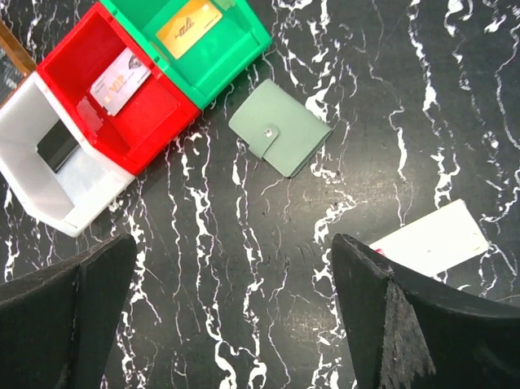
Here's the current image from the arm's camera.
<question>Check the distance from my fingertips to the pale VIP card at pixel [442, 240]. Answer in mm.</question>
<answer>285 mm, roughly.</answer>
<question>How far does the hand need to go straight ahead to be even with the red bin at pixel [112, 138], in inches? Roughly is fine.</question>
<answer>The red bin at pixel [112, 138] is 11 in ahead.</answer>
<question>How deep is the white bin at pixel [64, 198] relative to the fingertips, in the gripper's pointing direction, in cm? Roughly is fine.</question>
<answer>Around 24 cm forward.</answer>
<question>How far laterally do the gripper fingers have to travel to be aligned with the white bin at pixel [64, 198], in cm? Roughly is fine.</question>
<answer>From here, 25 cm left.</answer>
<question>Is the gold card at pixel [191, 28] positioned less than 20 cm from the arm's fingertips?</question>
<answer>No</answer>
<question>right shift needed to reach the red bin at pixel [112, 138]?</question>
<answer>No</answer>
